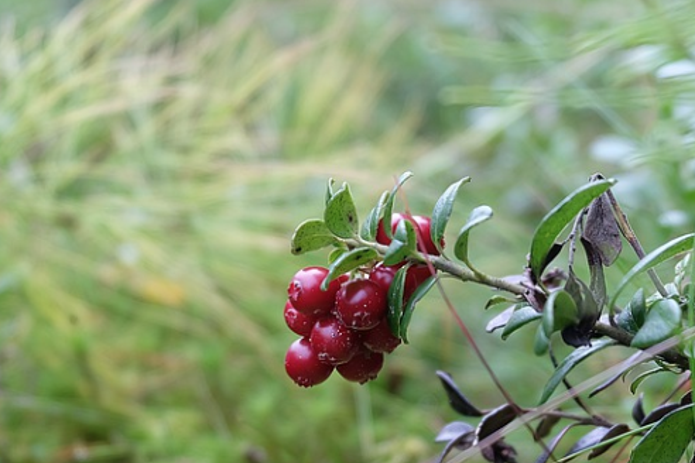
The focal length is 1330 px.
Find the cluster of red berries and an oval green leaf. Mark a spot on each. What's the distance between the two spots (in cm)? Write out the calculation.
Cluster of red berries: at (349, 314), depth ≈ 21.9 cm
Oval green leaf: at (658, 259), depth ≈ 21.5 cm
Difference across the image ≈ 5.1 cm
Depth difference = 21.9 - 21.5 = 0.4 cm
Total distance = sqrt(difference across the image^2 + depth difference^2) = sqrt(5.1^2 + 0.4^2) = 5.1 cm
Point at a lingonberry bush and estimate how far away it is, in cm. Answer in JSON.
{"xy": [642, 323], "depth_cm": 22.1}
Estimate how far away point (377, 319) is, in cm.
22.2
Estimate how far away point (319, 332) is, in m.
0.225
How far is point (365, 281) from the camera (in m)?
0.221
